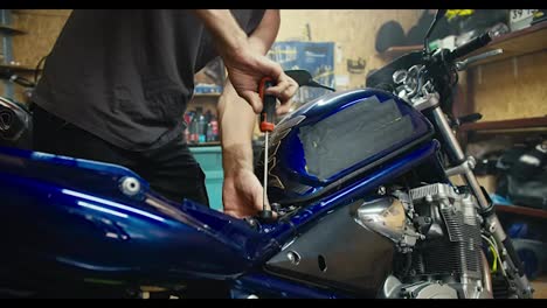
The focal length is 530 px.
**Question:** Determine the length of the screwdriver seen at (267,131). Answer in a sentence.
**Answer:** The overall length of the screwdriver seen at (267,131) works out to 283 mm.

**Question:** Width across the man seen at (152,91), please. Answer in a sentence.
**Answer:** The span of the man seen at (152,91) from edge to edge is 510 mm.

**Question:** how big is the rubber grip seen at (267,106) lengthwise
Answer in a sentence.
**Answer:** In real life, the rubber grip seen at (267,106) is about 106 mm long.

